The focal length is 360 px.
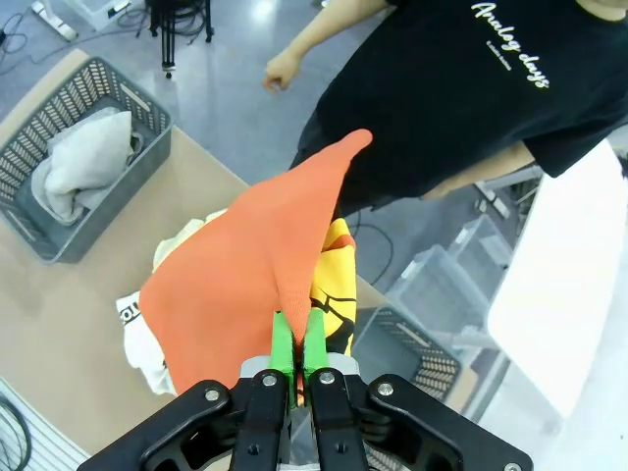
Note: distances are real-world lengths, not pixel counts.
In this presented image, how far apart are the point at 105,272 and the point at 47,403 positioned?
0.926 ft

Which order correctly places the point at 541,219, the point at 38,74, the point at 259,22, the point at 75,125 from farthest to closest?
the point at 259,22 → the point at 38,74 → the point at 541,219 → the point at 75,125

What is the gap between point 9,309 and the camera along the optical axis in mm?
472

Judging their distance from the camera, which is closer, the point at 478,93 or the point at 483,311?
the point at 478,93

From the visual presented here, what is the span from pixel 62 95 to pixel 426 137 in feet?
2.111

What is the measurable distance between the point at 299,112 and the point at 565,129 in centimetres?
140.4

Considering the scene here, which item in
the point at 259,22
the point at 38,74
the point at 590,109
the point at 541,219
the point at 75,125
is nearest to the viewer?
the point at 590,109

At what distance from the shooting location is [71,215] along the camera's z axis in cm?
51.0

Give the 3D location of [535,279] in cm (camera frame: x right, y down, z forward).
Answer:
(61.9, 9.7, 86.3)

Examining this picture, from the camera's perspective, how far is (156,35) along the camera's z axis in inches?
58.58

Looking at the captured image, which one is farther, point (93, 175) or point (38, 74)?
point (38, 74)

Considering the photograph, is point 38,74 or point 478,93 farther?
point 38,74

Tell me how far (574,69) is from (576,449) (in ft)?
5.357

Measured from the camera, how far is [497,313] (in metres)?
0.800

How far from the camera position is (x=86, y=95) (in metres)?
0.527

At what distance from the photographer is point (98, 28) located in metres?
1.384

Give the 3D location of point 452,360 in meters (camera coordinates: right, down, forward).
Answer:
(0.257, 0.215, 0.605)

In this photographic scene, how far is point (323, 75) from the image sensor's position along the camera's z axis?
1.751m

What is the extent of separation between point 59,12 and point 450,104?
215.0 centimetres

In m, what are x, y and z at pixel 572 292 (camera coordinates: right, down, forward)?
(0.828, 0.155, 0.924)

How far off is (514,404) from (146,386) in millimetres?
1865

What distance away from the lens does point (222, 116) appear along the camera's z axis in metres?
1.546

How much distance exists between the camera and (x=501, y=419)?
1.606 m
